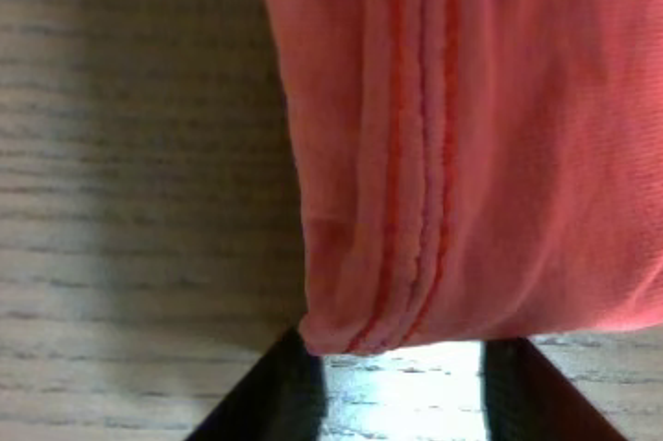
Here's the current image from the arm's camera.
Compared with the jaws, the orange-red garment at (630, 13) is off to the right.
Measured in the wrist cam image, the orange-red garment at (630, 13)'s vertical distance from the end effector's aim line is five centimetres up.
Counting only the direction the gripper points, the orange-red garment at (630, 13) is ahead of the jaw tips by one centimetre.
